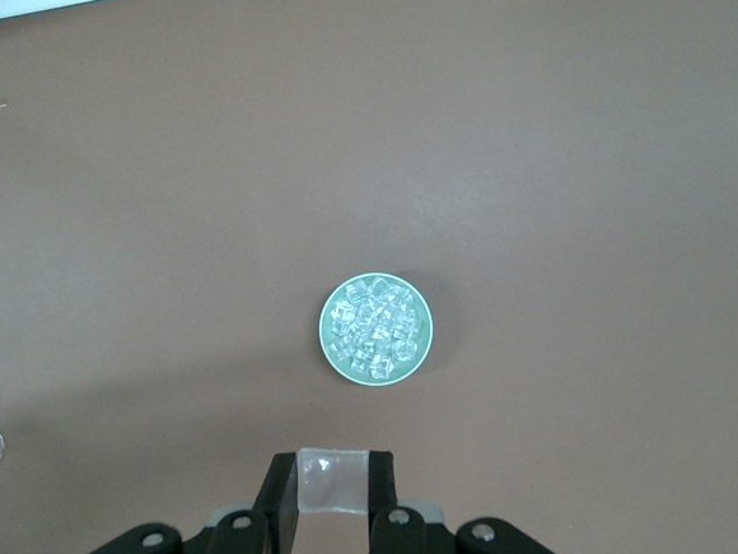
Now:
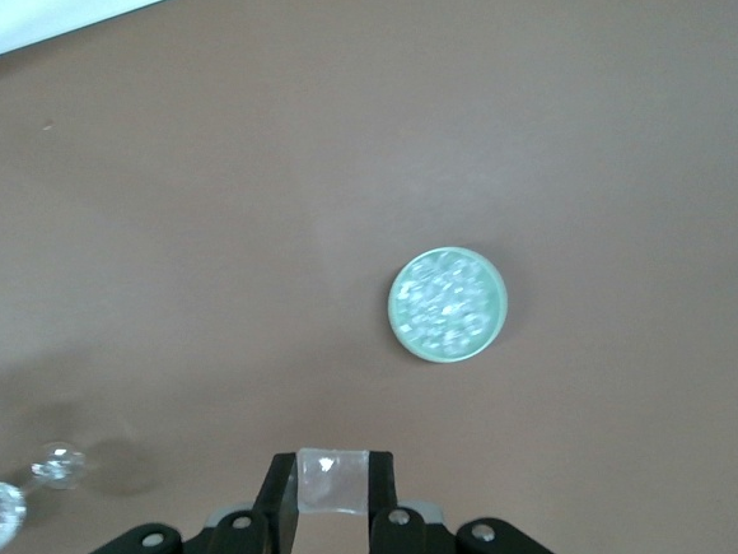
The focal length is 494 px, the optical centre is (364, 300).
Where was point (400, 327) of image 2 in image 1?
[329, 346]
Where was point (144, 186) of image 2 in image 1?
[92, 177]
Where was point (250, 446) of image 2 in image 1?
[171, 446]
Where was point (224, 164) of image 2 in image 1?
[174, 164]
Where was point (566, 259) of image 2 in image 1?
[502, 296]
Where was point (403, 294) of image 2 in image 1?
[336, 314]
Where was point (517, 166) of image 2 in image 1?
[463, 199]
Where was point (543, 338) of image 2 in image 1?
[472, 371]
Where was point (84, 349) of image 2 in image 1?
[15, 332]
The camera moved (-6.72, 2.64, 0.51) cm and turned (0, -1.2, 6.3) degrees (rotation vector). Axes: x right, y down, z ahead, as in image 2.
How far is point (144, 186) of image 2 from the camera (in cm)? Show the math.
In image 1: (92, 177)
Lens distortion: small
Without the rotation = (92, 177) rotated by (0, 1.2, -6.3) degrees = (94, 208)
Parallax in x = 94 - 144 = -50 px
Pixels from centre = 94 - 364 = -270 px
Depth = (focal length × move right - pixels from centre × move ahead) / parallax = (494 × (-6.72) - (-270) × 0.51) / (-50) = (-3319.68 - (-137.7)) / (-50) = -3181.98 / (-50) = 63.6 cm
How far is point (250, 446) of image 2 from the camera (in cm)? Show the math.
In image 1: (171, 446)
Lens distortion: small
Without the rotation = (171, 446) rotated by (0, 1.2, -6.3) degrees = (200, 464)
Parallax in x = 200 - 250 = -50 px
Pixels from centre = 200 - 364 = -164 px
Depth = (focal length × move right - pixels from centre × move ahead) / parallax = (494 × (-6.72) - (-164) × 0.51) / (-50) = (-3319.68 - (-83.64)) / (-50) = -3236.04 / (-50) = 64.7 cm
